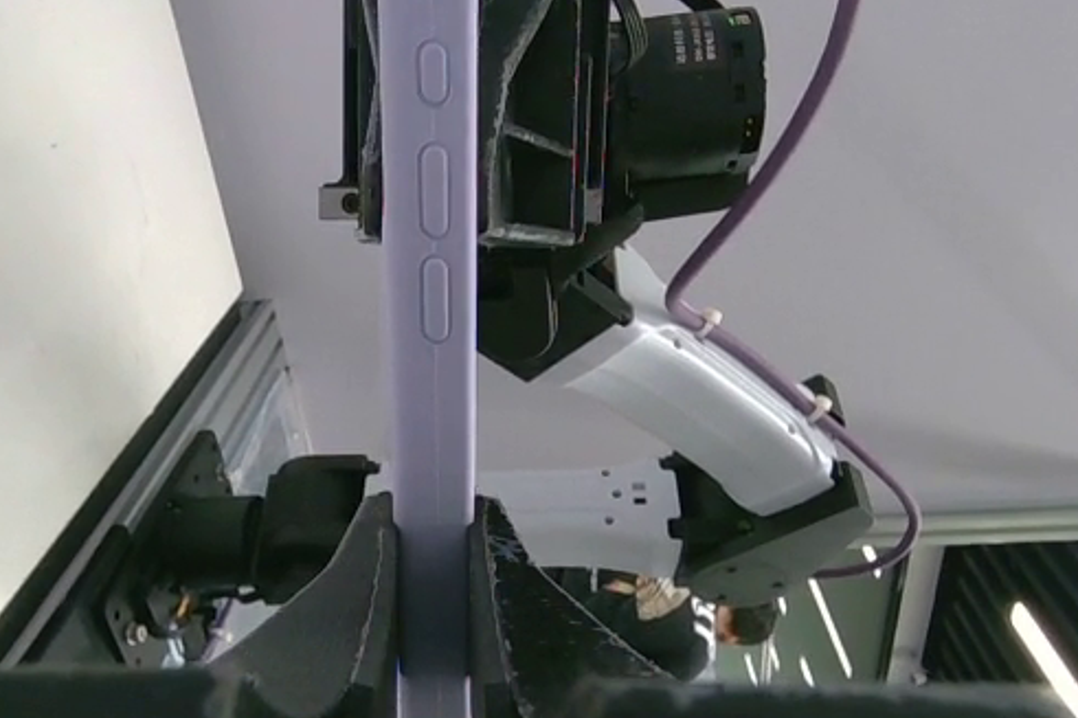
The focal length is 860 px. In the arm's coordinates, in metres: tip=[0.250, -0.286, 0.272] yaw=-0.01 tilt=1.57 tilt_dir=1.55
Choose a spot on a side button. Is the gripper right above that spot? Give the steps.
Side button: at (435, 317)
Where the gripper would land: left of the image
Error right in the image: about -0.046 m (as if seen from straight overhead; perspective puts the point's pixel right of the landing spot)
Error up in the image: about 0.002 m
Image right, in the arm's axes = (cos(yaw), sin(yaw)) = (cos(-0.01), sin(-0.01)) = (1.000, -0.010)
Image up, in the arm's axes = (-sin(yaw), cos(yaw)) = (0.010, 1.000)
Move = error right * image right + error up * image up = -0.046 * (1.000, -0.010) + 0.002 * (0.010, 1.000) = (-0.046, 0.002) m
Target = tip + move = (0.250, -0.286) + (-0.046, 0.002) = (0.204, -0.284) m
Distance to move = sqrt((-0.046)^2 + 0.002^2) = 0.046 m
Lined up (within 0.02 m)? 0.046 >= 0.02, so no
